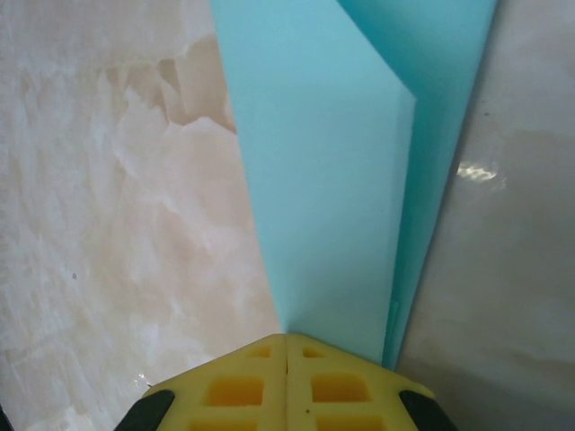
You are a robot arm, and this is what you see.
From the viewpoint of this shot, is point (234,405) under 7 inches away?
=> Yes.
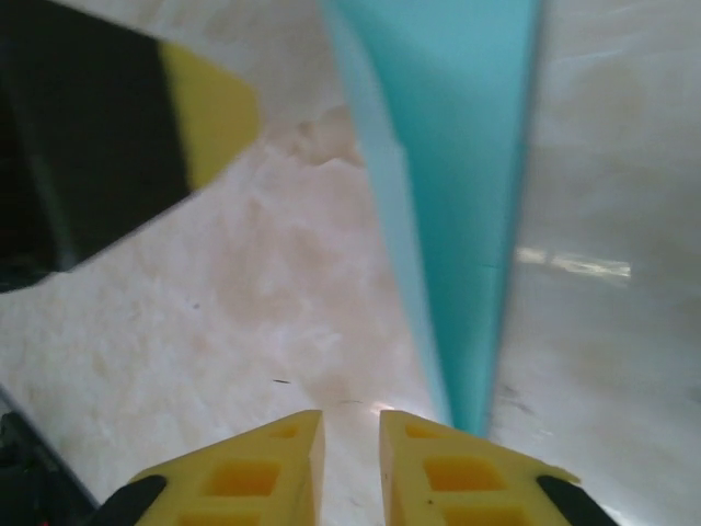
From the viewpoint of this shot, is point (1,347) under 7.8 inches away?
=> No.
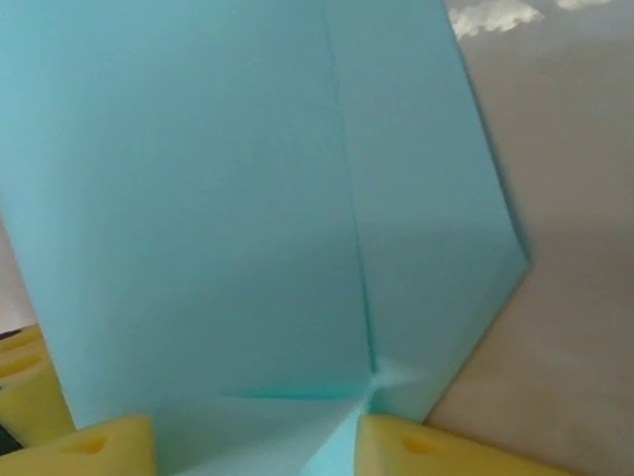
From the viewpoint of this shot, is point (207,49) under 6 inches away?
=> Yes.
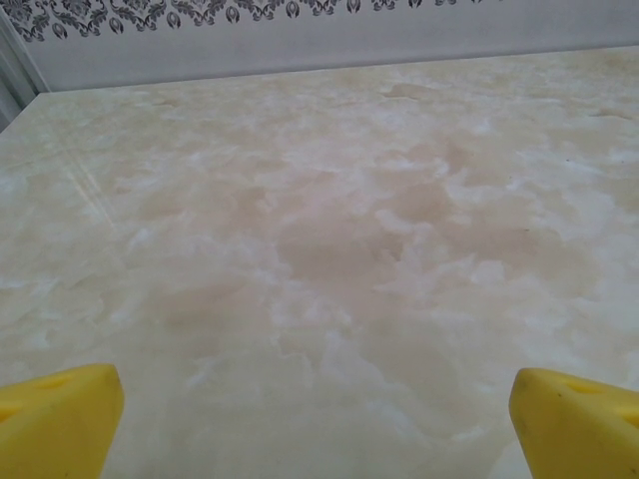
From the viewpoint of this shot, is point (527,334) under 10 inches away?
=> Yes.
